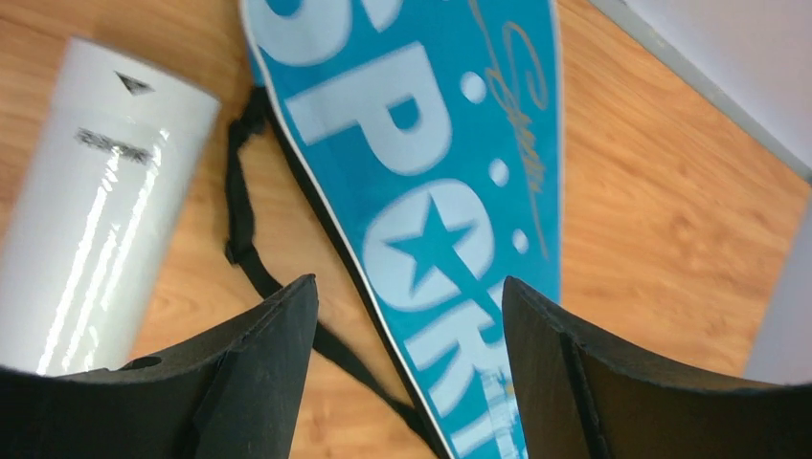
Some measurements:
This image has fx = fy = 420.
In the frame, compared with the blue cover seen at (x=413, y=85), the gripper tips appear lower.
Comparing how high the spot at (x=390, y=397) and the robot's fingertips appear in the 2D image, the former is lower.
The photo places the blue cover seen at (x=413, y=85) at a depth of 273 mm.
